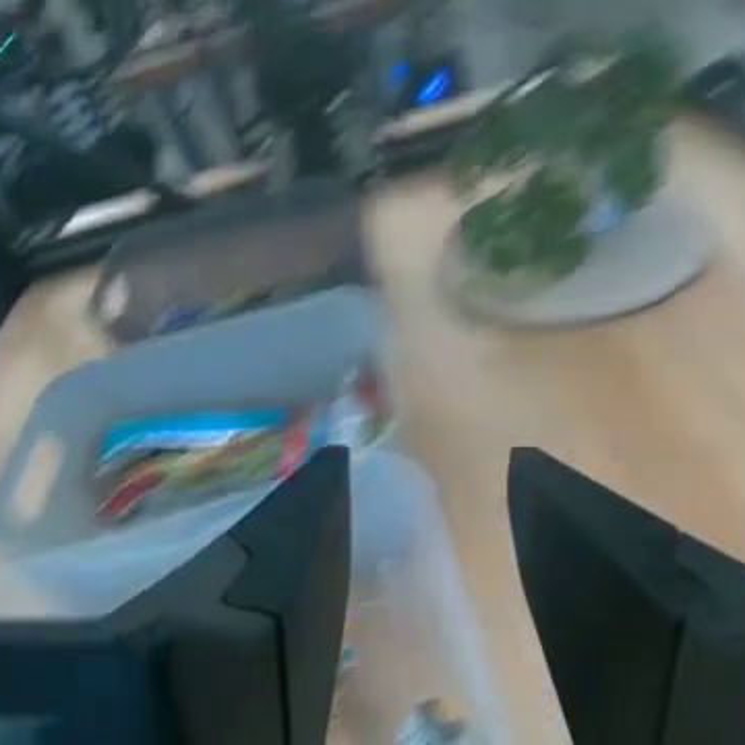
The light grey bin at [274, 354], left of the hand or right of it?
Left.
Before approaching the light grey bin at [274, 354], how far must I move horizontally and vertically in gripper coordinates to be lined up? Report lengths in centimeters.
7.1 centimetres left and 7.3 centimetres down.
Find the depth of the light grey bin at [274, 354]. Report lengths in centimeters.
39.5 centimetres.
